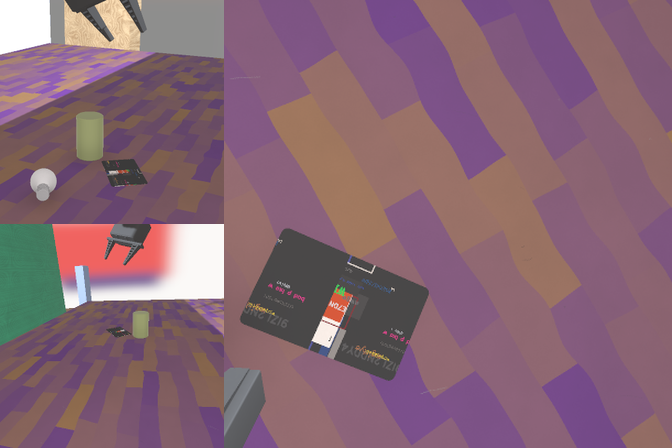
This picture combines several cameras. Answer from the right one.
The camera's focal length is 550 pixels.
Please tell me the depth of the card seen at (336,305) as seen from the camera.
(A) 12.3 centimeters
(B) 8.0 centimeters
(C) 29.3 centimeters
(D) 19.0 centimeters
C
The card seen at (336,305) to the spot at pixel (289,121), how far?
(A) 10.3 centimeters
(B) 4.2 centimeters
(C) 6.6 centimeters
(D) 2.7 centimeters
A
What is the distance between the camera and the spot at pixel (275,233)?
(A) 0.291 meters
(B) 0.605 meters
A
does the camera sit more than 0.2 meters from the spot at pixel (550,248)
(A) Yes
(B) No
A
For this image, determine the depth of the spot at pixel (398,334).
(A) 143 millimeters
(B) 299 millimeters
B
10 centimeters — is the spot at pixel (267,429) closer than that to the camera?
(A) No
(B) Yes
A
